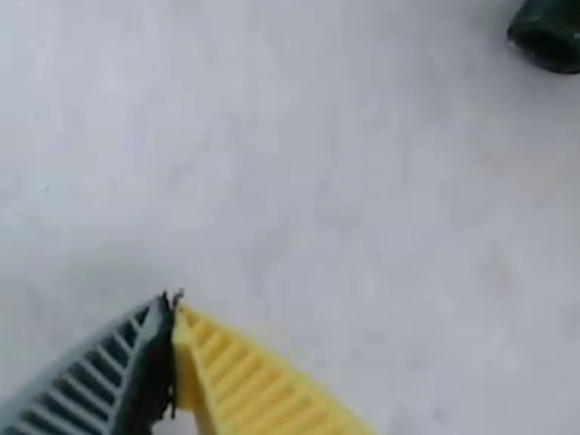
Out of point <394, 165> and point <305, 419>, the one further from the camera is point <394, 165>.
The distance from the camera to point <86, 111> is 14.7 centimeters.
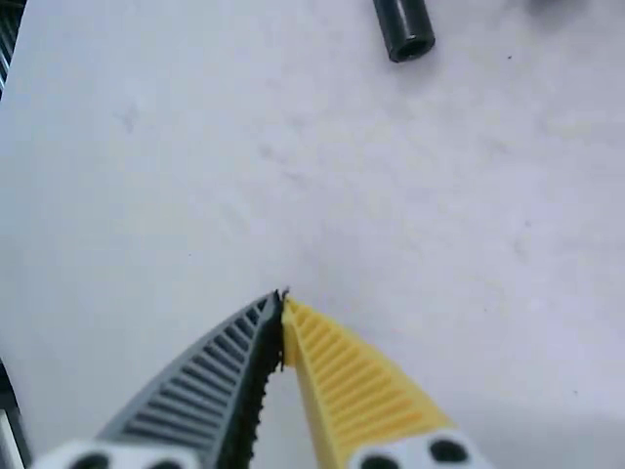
Out of point <588, 103> and point <391, 455>, the one further from the camera is point <588, 103>.
The distance from the camera to point <40, 215> is 41.0 centimeters.
